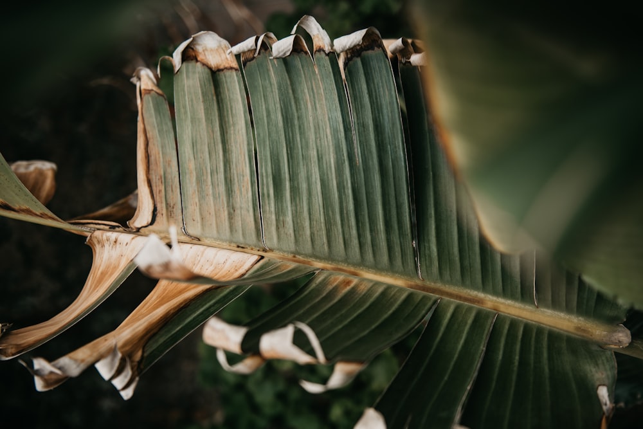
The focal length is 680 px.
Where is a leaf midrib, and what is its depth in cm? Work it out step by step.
Pixel: (438, 290)
Edges: (83, 224), (639, 348)
Size in pixels = √((639 - 83)² + (348 - 224)²) = 570 px
True size ≈ 71.6 cm
Distance = focal length × true size / size in pixels = 680 × 71.6 / 570 = 85.4 cm
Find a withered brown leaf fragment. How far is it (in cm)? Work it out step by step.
Pixel: (143, 323)
Edges: (37, 389), (238, 252)
Size in pixels = √((238 - 37)² + (389 - 252)²) = 243 px
True size ≈ 28.4 cm
Distance = focal length × true size / size in pixels = 680 × 28.4 / 243 = 79.5 cm
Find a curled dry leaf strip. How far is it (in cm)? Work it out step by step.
Pixel: (287, 346)
Edges: (259, 340), (323, 352)
Size in pixels = √((323 - 259)² + (352 - 340)²) = 65 px
True size ≈ 6.5 cm
Distance = focal length × true size / size in pixels = 680 × 6.5 / 65 = 68.0 cm
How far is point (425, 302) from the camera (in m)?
0.859
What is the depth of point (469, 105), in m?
0.515
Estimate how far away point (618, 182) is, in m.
0.545
